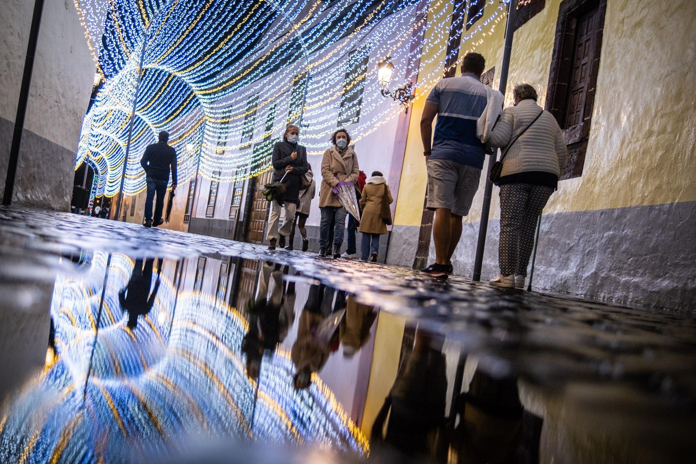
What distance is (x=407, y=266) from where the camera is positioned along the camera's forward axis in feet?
33.6

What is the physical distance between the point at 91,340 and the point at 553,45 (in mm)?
7561

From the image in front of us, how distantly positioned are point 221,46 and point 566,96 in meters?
10.3

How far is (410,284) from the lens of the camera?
3.38 m

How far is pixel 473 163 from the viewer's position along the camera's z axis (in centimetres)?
488

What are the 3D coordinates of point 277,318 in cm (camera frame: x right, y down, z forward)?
(-16, 19, 125)

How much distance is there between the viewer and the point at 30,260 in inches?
62.9

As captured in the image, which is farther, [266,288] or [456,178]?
[456,178]

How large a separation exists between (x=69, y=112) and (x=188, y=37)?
5.67m

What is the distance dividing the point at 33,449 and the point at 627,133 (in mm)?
5864

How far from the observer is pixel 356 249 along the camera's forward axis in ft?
39.9

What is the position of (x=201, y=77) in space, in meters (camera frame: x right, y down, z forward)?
(-4.45, -4.68, 16.89)

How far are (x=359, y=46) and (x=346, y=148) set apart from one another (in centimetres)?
656

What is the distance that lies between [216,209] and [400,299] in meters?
21.4

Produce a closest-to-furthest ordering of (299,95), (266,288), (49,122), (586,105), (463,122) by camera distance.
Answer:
(266,288), (463,122), (586,105), (49,122), (299,95)

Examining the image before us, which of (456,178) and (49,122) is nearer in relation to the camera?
(456,178)

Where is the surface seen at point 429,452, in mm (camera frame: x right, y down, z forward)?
(73, 199, 501)

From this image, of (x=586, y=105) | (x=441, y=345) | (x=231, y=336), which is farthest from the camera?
(x=586, y=105)

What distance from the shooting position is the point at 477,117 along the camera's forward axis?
4877 mm

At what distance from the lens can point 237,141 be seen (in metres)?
23.6

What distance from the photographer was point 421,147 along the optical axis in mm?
10519

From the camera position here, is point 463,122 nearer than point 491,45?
Yes

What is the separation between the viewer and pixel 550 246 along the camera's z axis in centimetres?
621
